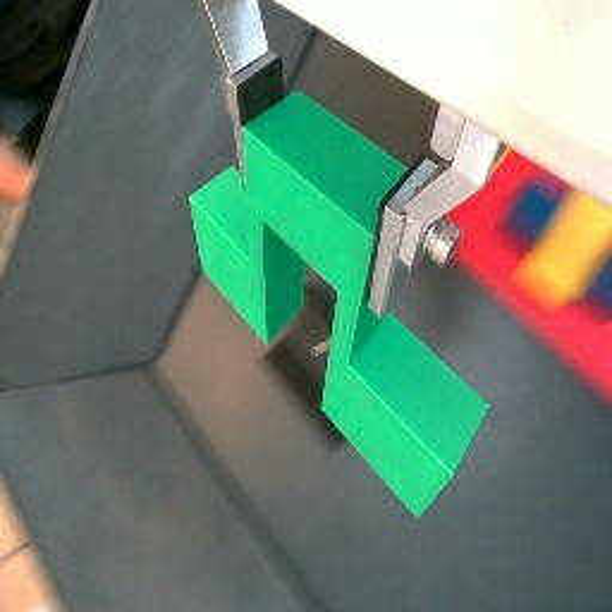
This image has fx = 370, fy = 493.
Operator: Looking at this photo, what's the depth of pixel (366, 343)?
Robot: 163 millimetres
Operator: As seen in the photo, which lies farther from the camera: pixel (474, 407) or pixel (469, 228)?
Robot: pixel (469, 228)
Operator: Would you say pixel (127, 27) sits under 830 millimetres away from the camera?
Robot: yes
Operator: From this vantage point, how far off is pixel (376, 529)?
Robot: 429 millimetres
Operator: Pixel (319, 99) or pixel (460, 519): which one is nearer the camera?
Robot: pixel (460, 519)
